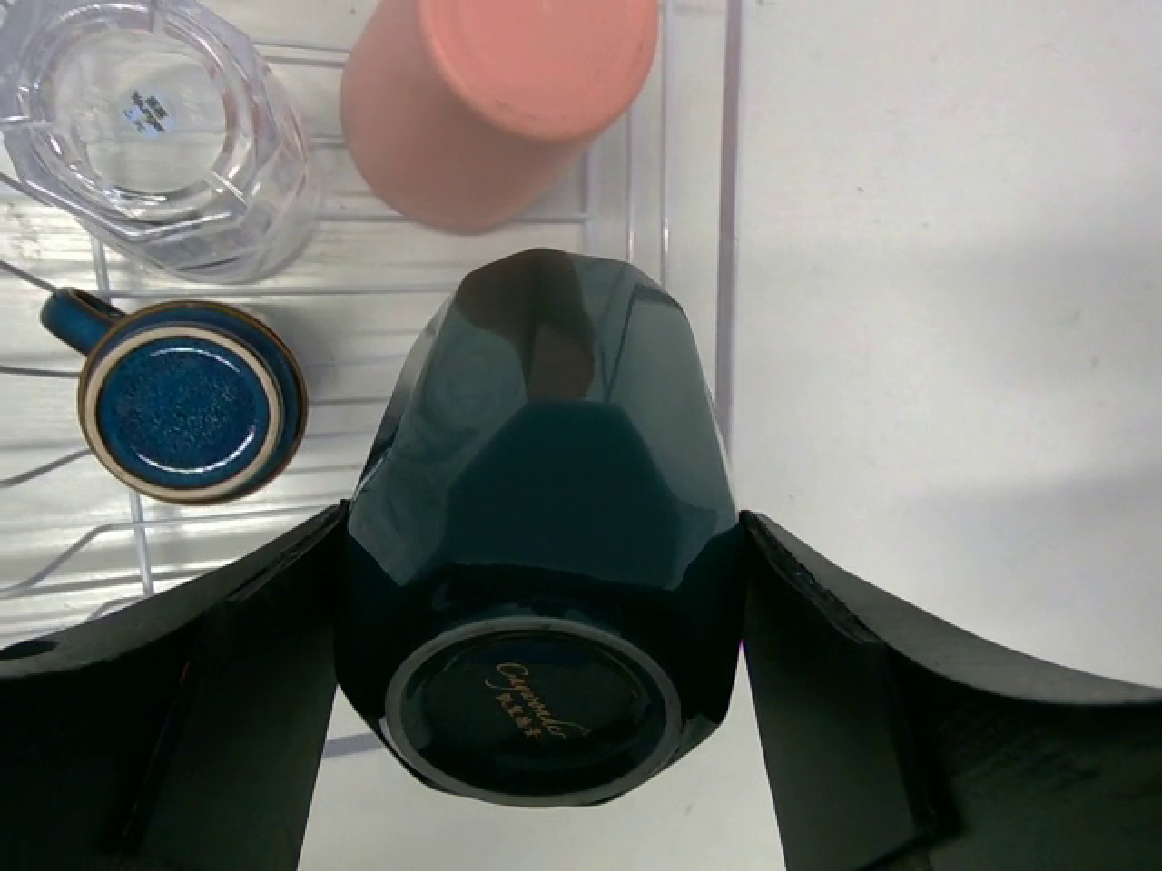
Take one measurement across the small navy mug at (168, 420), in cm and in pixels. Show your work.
Actual span ≈ 5.9 cm
Edge pixels: (161, 500), (179, 301)
Span in pixels = √((179 − 161)² + (500 − 301)²) = 200 px
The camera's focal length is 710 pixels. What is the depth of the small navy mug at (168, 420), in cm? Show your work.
Distance from the camera = focal length × actual span ÷ span in pixels = 710 × 5.9 ÷ 200 = 20.9 cm
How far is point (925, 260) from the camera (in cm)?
39.5
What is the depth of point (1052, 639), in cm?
49.6
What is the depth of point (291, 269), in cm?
29.8
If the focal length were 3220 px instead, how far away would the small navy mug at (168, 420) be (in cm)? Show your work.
Distance from the camera = focal length × actual span ÷ span in pixels = 3220 × 5.9 ÷ 200 = 95.0 cm
